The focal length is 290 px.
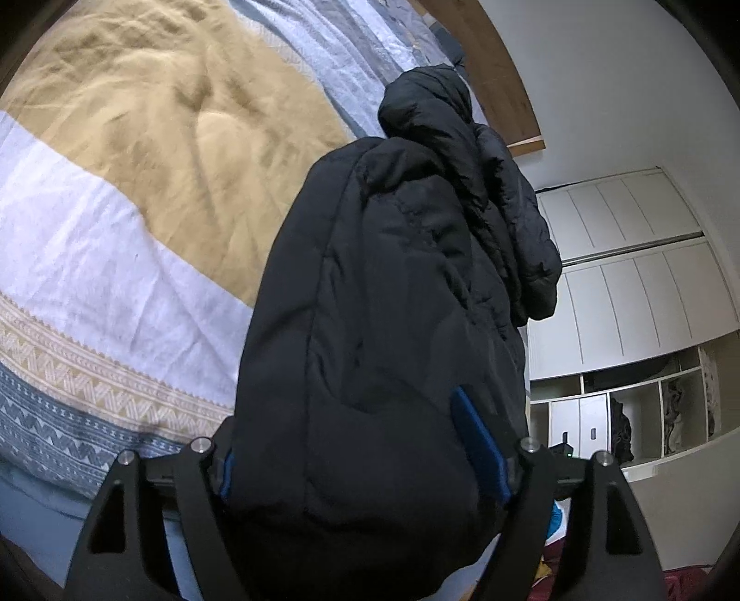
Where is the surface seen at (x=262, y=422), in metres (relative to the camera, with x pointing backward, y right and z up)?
(-0.073, -0.030, -0.032)

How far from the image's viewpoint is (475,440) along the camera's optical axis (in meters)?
0.084

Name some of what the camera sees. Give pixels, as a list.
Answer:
- wooden headboard (490,74)

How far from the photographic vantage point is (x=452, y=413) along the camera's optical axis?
4.11 inches

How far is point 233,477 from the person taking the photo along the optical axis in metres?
0.063

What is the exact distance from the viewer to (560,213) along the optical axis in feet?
6.111

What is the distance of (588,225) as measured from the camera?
166.2 centimetres

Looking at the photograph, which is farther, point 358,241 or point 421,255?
point 421,255

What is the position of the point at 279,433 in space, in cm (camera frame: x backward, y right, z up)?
(-7.3, -2.4, -3.4)

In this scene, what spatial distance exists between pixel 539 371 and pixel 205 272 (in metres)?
1.858

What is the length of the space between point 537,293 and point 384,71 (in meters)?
0.373

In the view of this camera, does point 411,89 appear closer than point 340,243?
No

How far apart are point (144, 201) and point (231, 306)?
2.17 inches

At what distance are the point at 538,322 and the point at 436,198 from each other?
1858 millimetres

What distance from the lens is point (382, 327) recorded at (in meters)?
0.109

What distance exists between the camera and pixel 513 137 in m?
1.652

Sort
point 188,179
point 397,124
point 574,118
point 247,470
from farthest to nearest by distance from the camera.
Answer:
point 574,118, point 397,124, point 188,179, point 247,470

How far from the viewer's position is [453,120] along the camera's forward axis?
0.238m
